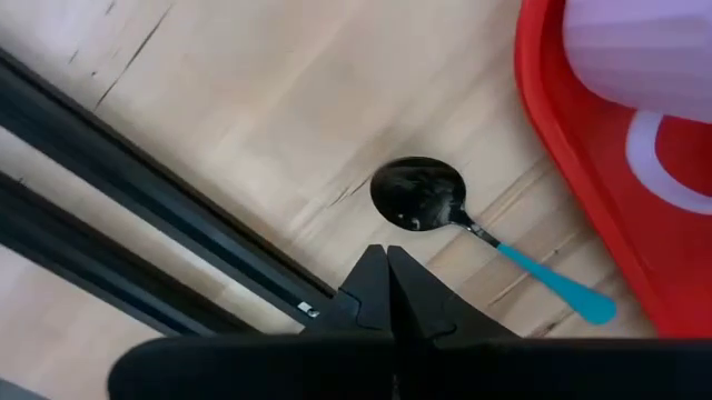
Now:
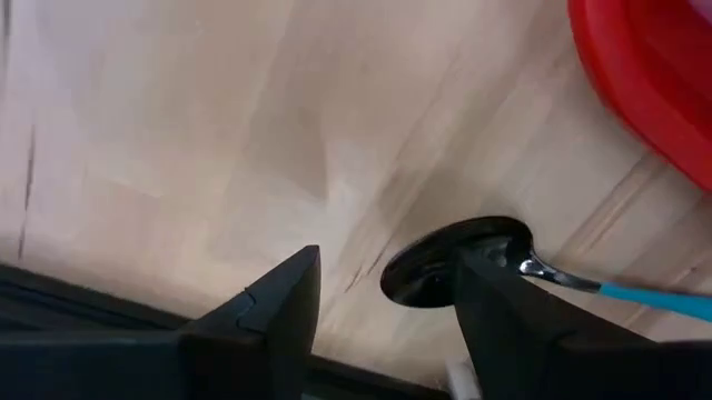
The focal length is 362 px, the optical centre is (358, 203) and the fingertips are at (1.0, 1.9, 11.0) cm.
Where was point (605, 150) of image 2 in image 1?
[520, 147]
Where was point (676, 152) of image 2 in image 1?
[562, 161]
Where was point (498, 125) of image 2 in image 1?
[463, 111]
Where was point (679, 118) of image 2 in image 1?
[562, 136]
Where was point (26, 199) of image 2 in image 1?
[127, 65]
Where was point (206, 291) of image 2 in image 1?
[227, 176]
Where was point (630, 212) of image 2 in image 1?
[525, 198]
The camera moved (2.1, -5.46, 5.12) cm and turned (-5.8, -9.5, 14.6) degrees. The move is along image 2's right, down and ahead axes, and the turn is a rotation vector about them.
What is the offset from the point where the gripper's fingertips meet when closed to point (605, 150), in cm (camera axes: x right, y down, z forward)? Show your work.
In image 1: (520, 147)
Lens distortion: small
With the camera's turn undone = (520, 147) rotated by (5.8, 9.5, -14.6) degrees = (576, 49)
Parallax in y = 49 − 150 = -101 px
Pixels from centre = 49 − 203 = -154 px
Depth = (focal length × move down − pixels from centre × move ahead) ÷ parallax = (362 × (-5.46) − (-154) × 5.12) ÷ (-101) = (-1976.52 − (-788.48)) ÷ (-101) = -1188.04 ÷ (-101) = 11.8 cm
Right of the camera ≈ 8.2 cm
Down from the camera ≈ -1.7 cm
Offset = (right, down, depth) − fingertips = (8.2, -1.7, 11.8) − (1.0, 1.9, 11.0) = (7.2, -3.6, 0.8) cm
Is that point where the fingertips would close? no
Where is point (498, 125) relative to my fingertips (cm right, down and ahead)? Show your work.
In image 1: (463, 111)
Lens distortion: small
With the camera's turn undone = (463, 111) rotated by (5.8, 9.5, -14.6) degrees = (502, 30)
Parallax in y = 30 − 125 = -95 px
Pixels from centre = 30 − 203 = -173 px
Depth = (focal length × move down − pixels from centre × move ahead) ÷ parallax = (362 × (-5.46) − (-173) × 5.12) ÷ (-95) = (-1976.52 − (-885.76)) ÷ (-95) = -1090.76 ÷ (-95) = 11.5 cm
Right of the camera = (x − centre x) × depth ÷ focal length = (498 − 358) × 11.5 ÷ 362 = 4.4 cm
Down from the camera = (y − centre y) × depth ÷ focal length = (125 − 203) × 11.5 ÷ 362 = -2.5 cm
Offset = (right, down, depth) − fingertips = (4.4, -2.5, 11.5) − (1.0, 1.9, 11.0) = (3.4, -4.4, 0.5) cm
Is that point where the fingertips would close? no
